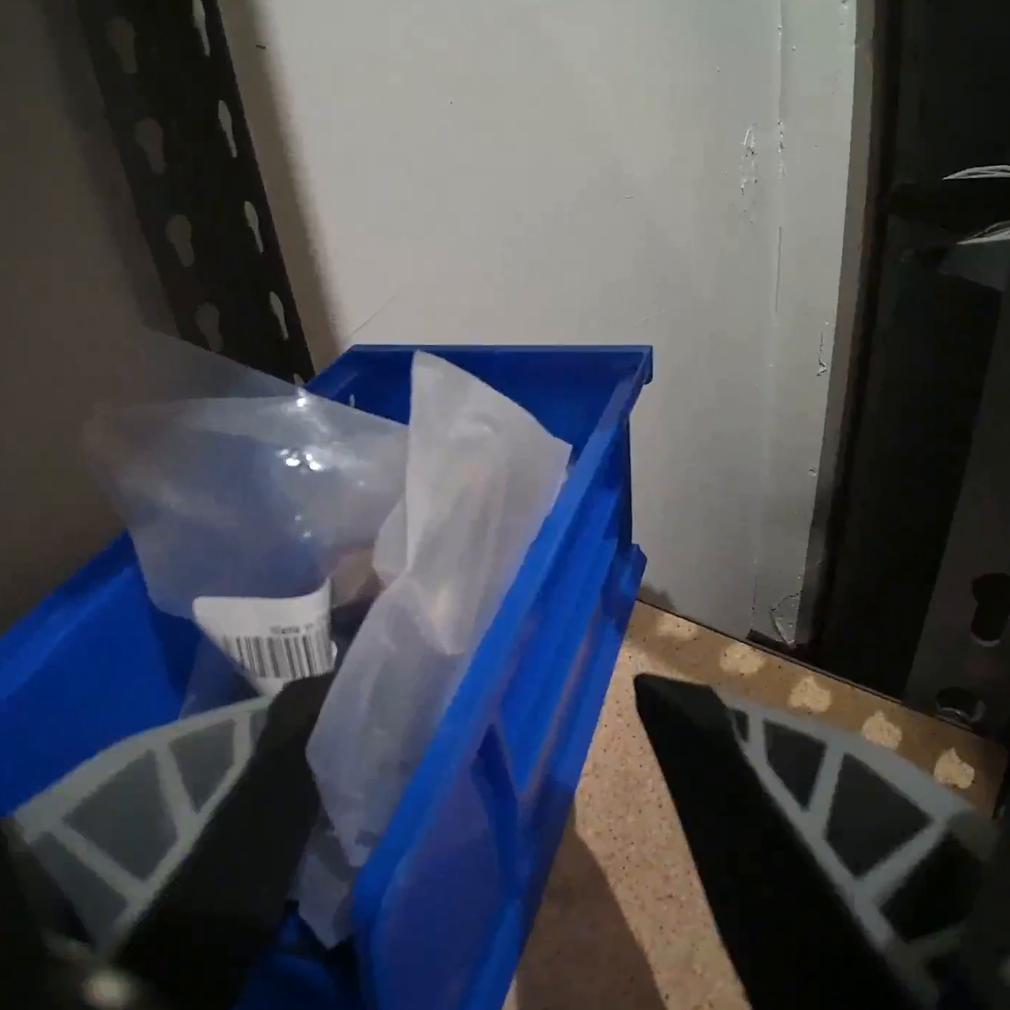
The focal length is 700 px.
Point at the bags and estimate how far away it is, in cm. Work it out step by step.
Position in the image: (433, 548)
Opposite edges: (350, 935), (497, 391)
Apparent size = sqrt((497 - 350)**2 + (935 - 391)**2) = 564 px
True size ~ 9.4 cm
Distance = focal length * true size / apparent size = 700 * 9.4 / 564 = 11.7 cm
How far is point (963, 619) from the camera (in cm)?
16.3
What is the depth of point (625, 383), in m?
0.20
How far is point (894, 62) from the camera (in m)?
0.62
